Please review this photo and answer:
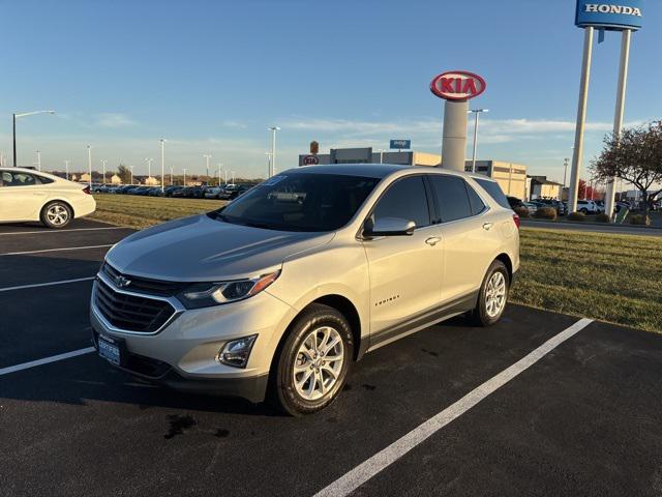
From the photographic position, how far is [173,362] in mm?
3094

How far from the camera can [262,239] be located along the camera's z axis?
3.68 metres

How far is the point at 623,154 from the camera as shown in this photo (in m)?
36.3

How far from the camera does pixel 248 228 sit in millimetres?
4055

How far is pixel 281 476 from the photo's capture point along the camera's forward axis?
112 inches

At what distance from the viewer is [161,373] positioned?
10.3 feet

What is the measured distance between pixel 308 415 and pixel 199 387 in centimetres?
85

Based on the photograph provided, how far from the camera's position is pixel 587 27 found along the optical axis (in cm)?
3922

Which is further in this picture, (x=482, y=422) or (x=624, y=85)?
(x=624, y=85)

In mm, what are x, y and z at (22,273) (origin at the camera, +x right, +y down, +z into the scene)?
(-4746, 390, 7832)

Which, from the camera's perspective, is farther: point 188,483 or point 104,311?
point 104,311

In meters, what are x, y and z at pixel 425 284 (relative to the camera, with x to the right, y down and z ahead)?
(0.84, 0.32, 4.51)

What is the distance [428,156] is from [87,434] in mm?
75919

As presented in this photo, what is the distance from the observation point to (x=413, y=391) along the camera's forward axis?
13.1ft

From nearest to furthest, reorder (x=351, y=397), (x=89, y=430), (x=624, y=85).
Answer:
(x=89, y=430)
(x=351, y=397)
(x=624, y=85)

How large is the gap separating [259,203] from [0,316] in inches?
131

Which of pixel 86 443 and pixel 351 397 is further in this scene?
pixel 351 397

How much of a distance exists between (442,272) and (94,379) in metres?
3.10

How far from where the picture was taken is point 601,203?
2657 inches

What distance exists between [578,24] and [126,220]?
1509 inches

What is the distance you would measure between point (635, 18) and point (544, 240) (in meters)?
35.8

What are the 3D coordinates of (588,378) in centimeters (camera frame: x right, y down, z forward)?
(220, 111, 435)

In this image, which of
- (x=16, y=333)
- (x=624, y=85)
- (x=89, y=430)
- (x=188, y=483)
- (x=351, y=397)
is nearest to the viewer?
(x=188, y=483)
